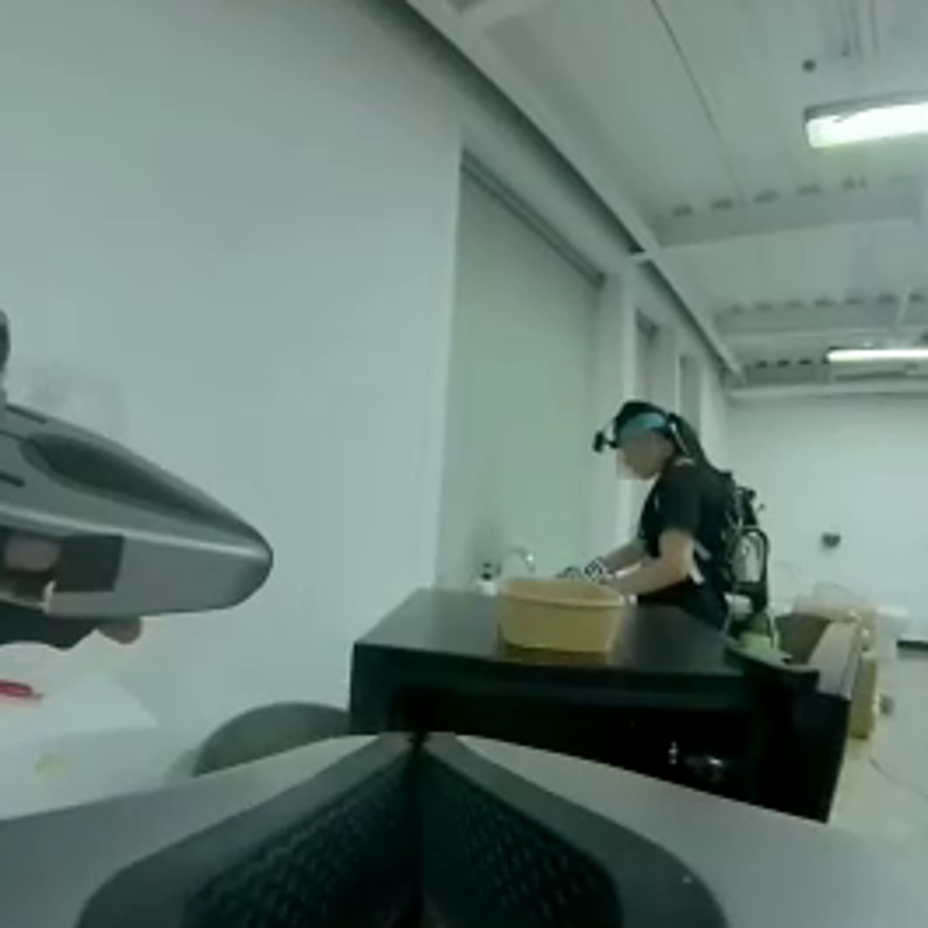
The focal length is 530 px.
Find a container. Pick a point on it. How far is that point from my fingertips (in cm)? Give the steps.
Where the fingertips would meet: pixel (406, 714), depth ~ 10.7 cm
Container: pixel (537, 614), depth ~ 45.5 cm
Ahead = object depth - fingertip depth = 45.5 - 10.7 = 34.8 cm
Right of the fingertips ~ 9.4 cm
Down from the fingertips ~ 7.9 cm
Distance = sqrt(ahead**2 + right**2 + down**2) = sqrt(34.8**2 + 9.4**2 + 7.9**2) = 36.9 cm
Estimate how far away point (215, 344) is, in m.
1.024
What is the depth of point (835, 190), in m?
2.130
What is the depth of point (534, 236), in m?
2.296
